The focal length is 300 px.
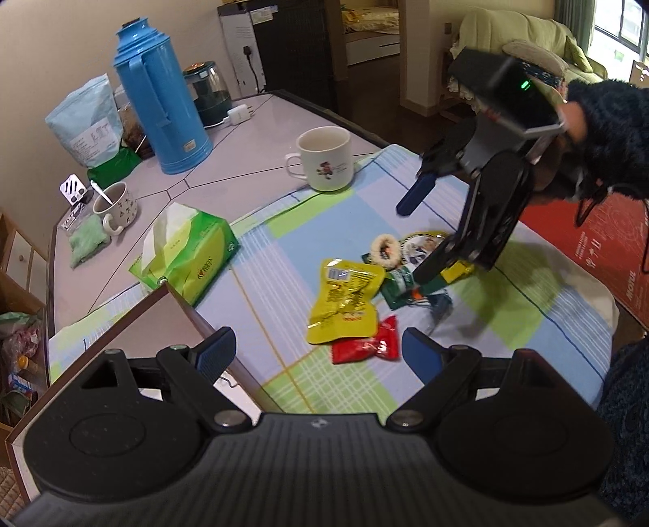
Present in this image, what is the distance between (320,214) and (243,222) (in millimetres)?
121

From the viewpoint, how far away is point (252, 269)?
1.338 ft

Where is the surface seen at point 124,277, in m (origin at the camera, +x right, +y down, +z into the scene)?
(-0.331, 0.034, 0.439)

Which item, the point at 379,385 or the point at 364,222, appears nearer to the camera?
the point at 379,385

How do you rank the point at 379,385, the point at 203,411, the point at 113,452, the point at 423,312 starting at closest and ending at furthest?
the point at 113,452 < the point at 203,411 < the point at 379,385 < the point at 423,312

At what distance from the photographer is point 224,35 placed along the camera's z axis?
36.65 inches

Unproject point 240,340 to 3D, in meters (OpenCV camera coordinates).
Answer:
(-0.094, 0.100, 0.346)

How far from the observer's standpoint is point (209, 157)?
0.612 metres

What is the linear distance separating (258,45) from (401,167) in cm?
69.2

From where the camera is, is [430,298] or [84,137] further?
[84,137]

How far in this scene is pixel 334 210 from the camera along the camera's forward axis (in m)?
0.455

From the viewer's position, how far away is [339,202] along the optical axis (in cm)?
46.5

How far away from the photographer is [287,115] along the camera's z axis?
2.231 feet

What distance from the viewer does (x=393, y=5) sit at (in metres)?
2.838

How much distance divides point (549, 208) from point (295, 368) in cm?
62.0

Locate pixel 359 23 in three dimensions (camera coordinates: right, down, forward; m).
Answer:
(0.435, -2.480, 2.472)

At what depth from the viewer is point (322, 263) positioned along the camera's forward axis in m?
0.386

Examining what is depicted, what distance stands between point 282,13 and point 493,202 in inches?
38.29

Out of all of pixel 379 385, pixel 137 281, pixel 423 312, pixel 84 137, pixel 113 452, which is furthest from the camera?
pixel 84 137

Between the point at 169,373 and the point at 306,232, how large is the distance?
368 mm

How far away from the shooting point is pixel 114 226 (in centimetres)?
48.2

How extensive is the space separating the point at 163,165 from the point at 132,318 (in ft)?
1.494

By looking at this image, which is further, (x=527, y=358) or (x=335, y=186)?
(x=335, y=186)
